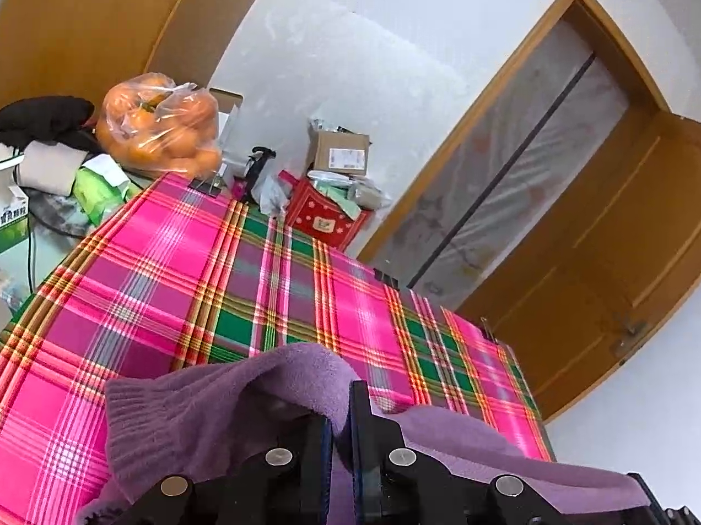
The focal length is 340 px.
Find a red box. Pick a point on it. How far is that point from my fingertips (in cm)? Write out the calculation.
Where the fingertips would meet: pixel (344, 391), depth ~ 13.1 cm
Red box: pixel (312, 212), depth ~ 116.7 cm
Forward = object depth - fingertip depth = 116.7 - 13.1 = 103.6 cm
Right of the fingertips ~ -11.7 cm
Down from the fingertips ~ -35.2 cm
Total distance = sqrt(forward**2 + right**2 + down**2) = sqrt(103.6**2 + (-11.7)**2 + (-35.2)**2) = 110.0 cm
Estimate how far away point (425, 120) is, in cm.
119.6
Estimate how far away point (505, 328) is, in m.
1.617
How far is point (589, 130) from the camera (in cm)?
135.9
